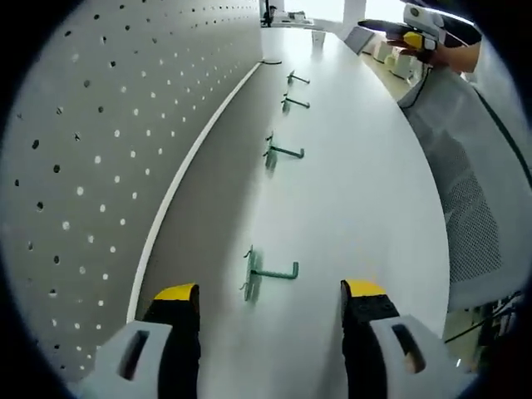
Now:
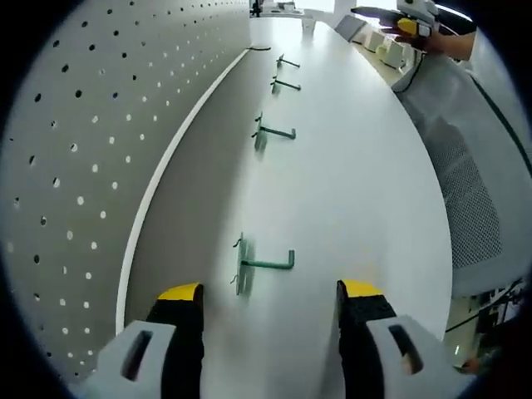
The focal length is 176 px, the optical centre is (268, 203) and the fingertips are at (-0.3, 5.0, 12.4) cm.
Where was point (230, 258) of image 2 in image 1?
[240, 267]
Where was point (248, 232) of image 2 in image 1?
[257, 244]
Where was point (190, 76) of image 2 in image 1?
[205, 93]
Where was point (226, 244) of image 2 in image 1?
[237, 255]
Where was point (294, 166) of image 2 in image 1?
[302, 184]
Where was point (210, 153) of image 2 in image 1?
[223, 170]
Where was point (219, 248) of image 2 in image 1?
[230, 258]
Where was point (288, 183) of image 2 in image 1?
[296, 200]
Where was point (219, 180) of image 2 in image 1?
[231, 196]
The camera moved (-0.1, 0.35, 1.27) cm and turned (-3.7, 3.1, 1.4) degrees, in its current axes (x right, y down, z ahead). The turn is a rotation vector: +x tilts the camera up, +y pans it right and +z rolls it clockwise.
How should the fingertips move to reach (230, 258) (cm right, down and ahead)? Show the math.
Same point in image 1: (240, 267)
Lens distortion: small
Without the rotation = (240, 267) rotated by (3.7, -3.1, -1.4) degrees = (232, 256)
Parallax in x = 232 - 230 = 2 px, too small to triangulate
Depth ≈ 13.0 cm
Right of the camera ≈ -3.0 cm
Down from the camera ≈ 4.3 cm
From the fingertips = (right, down, depth) - fingertips = (-3.0, 4.3, 13.0) - (-0.3, 5.0, 12.4) = (-2.7, -0.7, 0.6) cm
Between the fingers? maybe
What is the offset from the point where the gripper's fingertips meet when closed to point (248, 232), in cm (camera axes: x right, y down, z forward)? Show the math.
Same point in image 1: (257, 244)
Lens distortion: small
Without the rotation = (257, 244) rotated by (3.7, -3.1, -1.4) degrees = (248, 233)
Parallax in y = 233 - 232 = 1 px, too small to triangulate
Depth ≈ 13.9 cm
Right of the camera = (x - centre x) × depth / focal length = (248 - 268) × 13.9 / 176 = -1.6 cm
Down from the camera = (y - centre y) × depth / focal length = (232 - 203) × 13.9 / 176 = 2.3 cm
From the fingertips = (right, down, depth) - fingertips = (-1.6, 2.3, 13.9) - (-0.3, 5.0, 12.4) = (-1.3, -2.7, 1.5) cm
Between the fingers? no
